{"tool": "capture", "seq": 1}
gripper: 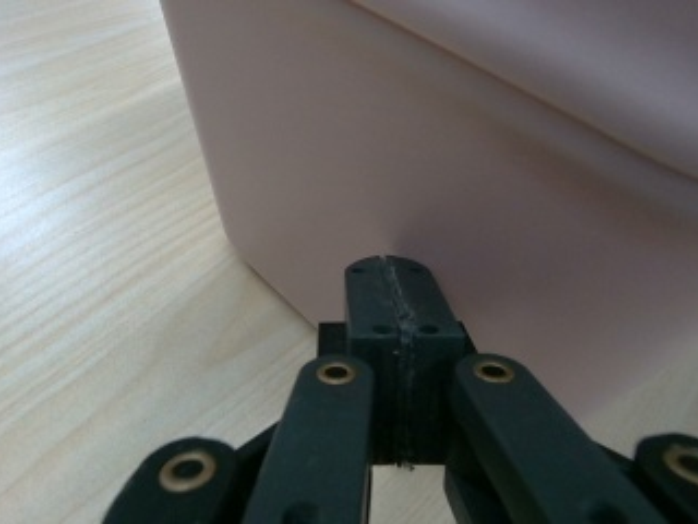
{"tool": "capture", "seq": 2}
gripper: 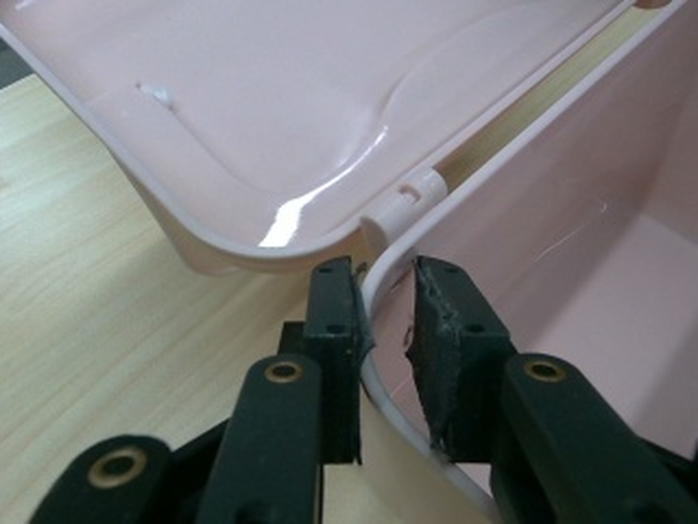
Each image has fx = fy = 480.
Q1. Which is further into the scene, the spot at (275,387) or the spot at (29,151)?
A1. The spot at (29,151).

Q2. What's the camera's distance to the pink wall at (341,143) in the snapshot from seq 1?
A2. Around 9.3 cm.

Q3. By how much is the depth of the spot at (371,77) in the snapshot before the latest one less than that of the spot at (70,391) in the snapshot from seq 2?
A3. 12.8 cm.

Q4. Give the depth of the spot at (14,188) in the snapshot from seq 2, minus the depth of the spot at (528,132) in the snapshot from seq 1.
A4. 20.4 cm.

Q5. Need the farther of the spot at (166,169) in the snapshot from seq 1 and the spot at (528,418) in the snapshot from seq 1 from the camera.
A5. The spot at (166,169) in the snapshot from seq 1.

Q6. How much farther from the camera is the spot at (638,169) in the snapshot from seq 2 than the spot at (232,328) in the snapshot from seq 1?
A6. 6.0 cm.

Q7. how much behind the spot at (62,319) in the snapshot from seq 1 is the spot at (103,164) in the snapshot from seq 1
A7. Around 5.4 cm.

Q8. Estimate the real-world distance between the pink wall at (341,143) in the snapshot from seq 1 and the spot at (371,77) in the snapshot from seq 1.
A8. Around 1.7 cm.

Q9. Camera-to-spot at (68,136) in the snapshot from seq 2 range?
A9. Around 29.2 cm.

